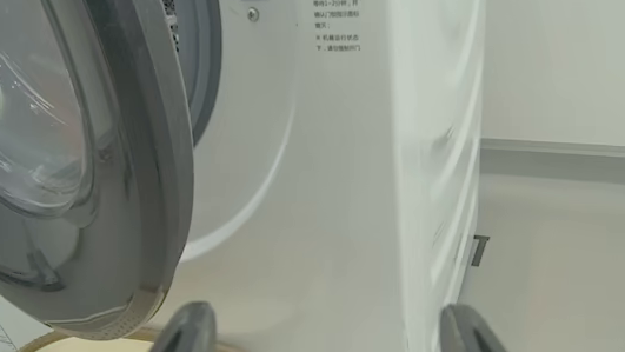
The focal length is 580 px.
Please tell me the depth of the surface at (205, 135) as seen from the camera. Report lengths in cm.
Depth: 47.8 cm.
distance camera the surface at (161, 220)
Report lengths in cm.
It's 32.5 cm away.
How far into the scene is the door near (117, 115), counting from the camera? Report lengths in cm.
Roughly 29.3 cm from the viewpoint.
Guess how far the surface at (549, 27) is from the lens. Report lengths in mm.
That's 924 mm.
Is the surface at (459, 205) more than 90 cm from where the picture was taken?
No
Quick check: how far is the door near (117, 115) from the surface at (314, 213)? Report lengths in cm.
approx 19.3 cm
